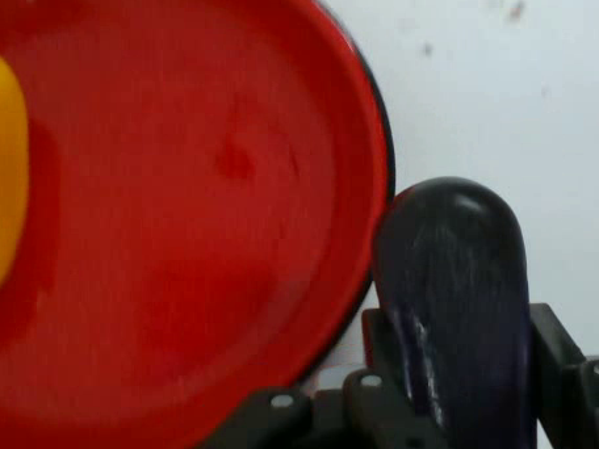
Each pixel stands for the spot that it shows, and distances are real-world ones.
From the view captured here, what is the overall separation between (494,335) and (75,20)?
0.853 ft

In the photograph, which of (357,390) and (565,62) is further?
(565,62)

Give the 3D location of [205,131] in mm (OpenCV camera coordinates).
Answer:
(-40, -39, 341)

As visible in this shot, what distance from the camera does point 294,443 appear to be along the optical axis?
13.9 centimetres

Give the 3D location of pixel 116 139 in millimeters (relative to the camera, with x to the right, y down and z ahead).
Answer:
(-77, -36, 341)

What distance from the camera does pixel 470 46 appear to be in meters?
0.357

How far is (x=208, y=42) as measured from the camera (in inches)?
13.99

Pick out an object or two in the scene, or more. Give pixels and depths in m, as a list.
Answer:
- eggplant (456,314): 0.180 m
- red plate (175,208): 0.327 m

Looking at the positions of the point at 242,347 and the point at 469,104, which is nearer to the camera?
the point at 242,347

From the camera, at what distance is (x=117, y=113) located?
13.60 inches

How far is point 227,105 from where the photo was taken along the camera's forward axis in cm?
34.5

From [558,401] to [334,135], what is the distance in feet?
0.607

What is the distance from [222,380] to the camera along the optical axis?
0.979 feet

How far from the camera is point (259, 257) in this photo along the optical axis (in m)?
0.318

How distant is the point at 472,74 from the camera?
351 mm

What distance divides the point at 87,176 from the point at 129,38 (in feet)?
0.223

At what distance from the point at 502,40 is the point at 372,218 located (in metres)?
0.122

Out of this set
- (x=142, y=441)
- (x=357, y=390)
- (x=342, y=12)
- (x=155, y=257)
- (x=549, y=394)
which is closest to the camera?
(x=357, y=390)
